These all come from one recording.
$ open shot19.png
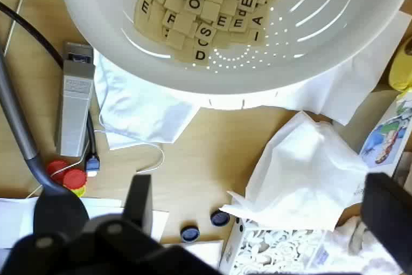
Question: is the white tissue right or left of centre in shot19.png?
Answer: Right

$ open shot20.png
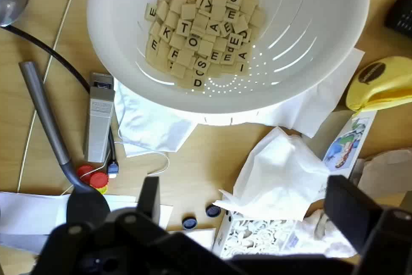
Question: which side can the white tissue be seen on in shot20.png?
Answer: Right

